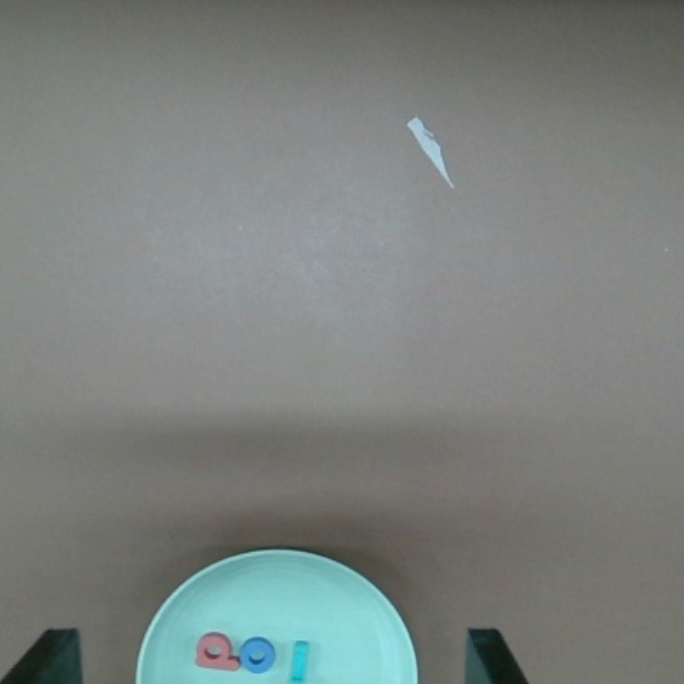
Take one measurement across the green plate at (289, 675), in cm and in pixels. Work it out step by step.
Actual size ≈ 19.8 cm
Endpoints: (138, 675), (416, 675)
Apparent size = 416 - 138 = 278 px
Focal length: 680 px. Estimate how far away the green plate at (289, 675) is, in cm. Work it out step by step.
Depth = focal length · actual size / apparent size = 680 · 19.8 / 278 = 48.4 cm
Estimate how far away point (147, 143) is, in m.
0.461
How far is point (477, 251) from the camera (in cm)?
47.5
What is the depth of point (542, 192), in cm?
47.1
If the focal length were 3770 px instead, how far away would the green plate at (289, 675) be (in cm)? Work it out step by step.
Depth = focal length · actual size / apparent size = 3770 · 19.8 / 278 = 268.5 cm
